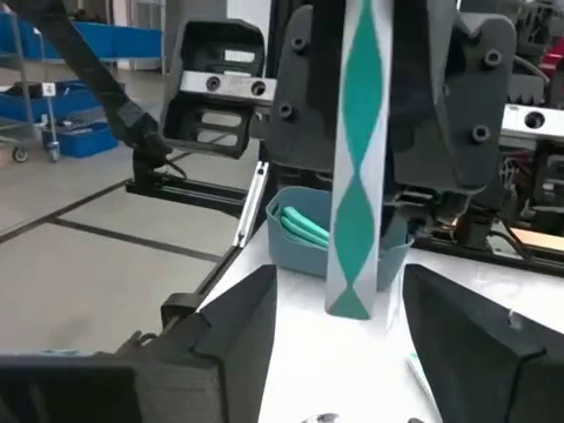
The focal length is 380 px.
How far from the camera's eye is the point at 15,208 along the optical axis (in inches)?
95.22

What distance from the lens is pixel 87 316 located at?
5.268 ft

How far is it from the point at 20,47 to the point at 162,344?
3425 mm

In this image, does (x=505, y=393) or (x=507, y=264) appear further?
(x=507, y=264)

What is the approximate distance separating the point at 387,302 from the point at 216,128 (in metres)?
0.39

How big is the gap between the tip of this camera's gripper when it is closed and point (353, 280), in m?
0.004

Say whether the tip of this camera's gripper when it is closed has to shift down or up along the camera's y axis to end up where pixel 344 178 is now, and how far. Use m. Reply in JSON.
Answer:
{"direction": "up", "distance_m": 0.028}

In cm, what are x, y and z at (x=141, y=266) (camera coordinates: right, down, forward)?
(-71.3, 27.9, 197.6)

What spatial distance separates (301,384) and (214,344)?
0.33m

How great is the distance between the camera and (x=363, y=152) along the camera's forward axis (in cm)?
9.5

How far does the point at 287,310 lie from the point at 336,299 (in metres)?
0.35

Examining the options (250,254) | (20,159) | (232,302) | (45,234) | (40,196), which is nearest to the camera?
(232,302)

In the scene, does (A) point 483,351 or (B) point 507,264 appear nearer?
(A) point 483,351

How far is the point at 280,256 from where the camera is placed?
52.3cm

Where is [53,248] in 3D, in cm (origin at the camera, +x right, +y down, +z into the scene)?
(-119.9, 19.5, 205.4)

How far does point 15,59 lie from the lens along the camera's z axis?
9.151 feet

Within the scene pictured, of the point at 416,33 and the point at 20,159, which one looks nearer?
the point at 416,33

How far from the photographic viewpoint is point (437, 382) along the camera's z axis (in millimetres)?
83

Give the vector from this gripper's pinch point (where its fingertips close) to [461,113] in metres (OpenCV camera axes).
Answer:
(0.041, -0.050, 0.010)

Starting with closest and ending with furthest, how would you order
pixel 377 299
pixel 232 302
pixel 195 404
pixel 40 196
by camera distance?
1. pixel 195 404
2. pixel 232 302
3. pixel 377 299
4. pixel 40 196

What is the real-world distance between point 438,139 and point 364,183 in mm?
31

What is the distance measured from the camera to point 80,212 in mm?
2455

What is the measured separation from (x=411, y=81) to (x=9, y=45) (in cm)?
348.2

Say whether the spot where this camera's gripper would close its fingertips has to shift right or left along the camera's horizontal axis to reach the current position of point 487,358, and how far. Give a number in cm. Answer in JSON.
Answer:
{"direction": "right", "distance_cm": 1.9}

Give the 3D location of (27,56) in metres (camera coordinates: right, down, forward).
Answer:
(-1.811, -1.104, 2.794)

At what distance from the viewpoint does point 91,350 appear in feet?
4.74

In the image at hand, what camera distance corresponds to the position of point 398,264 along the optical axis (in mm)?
491
